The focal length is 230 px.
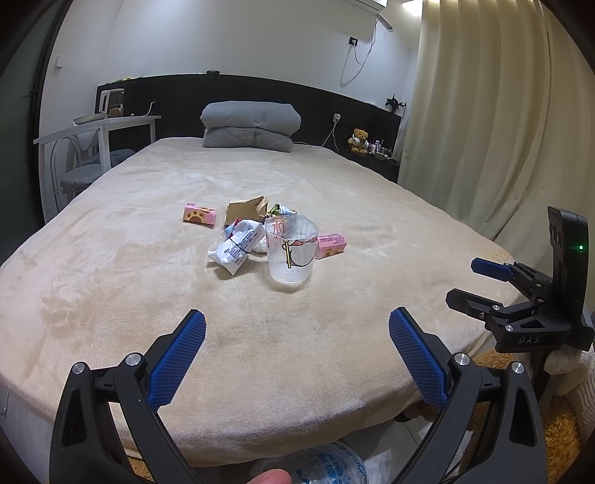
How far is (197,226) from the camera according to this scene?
15.39 inches

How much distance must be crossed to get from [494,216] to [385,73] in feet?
6.185

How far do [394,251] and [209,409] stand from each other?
0.412 m

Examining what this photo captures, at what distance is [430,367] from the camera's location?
0.068 m

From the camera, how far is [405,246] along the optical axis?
18.43 inches

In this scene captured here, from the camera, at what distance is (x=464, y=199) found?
1.281 metres

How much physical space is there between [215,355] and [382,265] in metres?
0.300

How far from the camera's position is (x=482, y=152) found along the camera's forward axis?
105.3 cm

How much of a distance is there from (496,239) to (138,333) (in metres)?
1.487

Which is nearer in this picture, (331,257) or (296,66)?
(331,257)

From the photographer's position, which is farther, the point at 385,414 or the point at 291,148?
the point at 291,148

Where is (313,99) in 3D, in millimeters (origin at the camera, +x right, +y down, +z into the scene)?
(132, -1342, 1752)

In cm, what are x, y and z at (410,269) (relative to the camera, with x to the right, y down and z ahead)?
(20.6, 3.8, 38.9)

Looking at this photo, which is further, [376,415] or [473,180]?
[473,180]

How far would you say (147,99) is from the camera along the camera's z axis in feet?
4.228

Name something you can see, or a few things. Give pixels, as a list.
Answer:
- clear plastic cup (291, 250)

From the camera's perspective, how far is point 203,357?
7.80 inches

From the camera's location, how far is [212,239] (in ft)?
1.205
